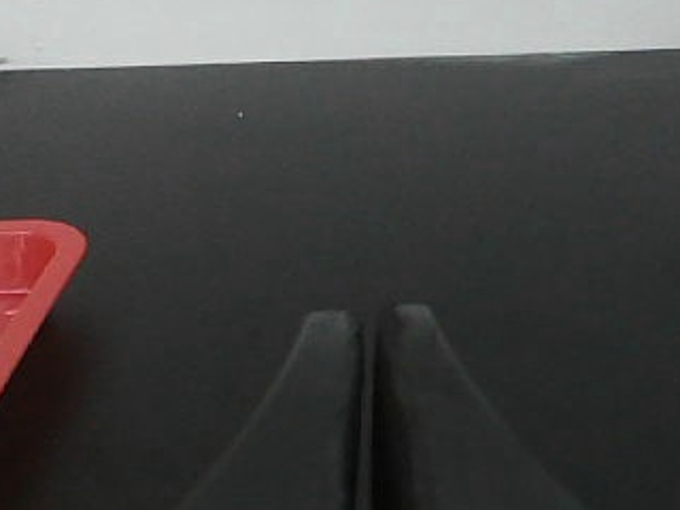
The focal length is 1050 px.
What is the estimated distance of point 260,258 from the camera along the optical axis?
564 millimetres

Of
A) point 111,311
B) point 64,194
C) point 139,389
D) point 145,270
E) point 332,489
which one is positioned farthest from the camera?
point 64,194

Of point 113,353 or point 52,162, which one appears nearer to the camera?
point 113,353

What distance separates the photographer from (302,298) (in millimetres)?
524

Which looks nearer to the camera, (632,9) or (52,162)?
(52,162)

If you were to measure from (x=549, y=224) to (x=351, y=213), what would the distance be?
112mm

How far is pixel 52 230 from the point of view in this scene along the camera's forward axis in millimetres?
530

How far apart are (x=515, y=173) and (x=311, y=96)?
205 millimetres

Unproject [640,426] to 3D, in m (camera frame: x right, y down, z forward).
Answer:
(0.118, 0.067, 0.425)

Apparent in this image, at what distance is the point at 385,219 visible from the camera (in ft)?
1.957

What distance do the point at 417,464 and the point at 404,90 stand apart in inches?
28.39

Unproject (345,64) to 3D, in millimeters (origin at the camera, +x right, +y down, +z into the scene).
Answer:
(4, -156, 852)

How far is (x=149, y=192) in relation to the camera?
0.648 m

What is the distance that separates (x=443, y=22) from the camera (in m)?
0.855

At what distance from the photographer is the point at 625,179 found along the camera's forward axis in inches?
24.75

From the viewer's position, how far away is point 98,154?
71.0cm

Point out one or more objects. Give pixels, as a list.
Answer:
- tray (9, 309)

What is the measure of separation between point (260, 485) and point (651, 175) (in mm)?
586
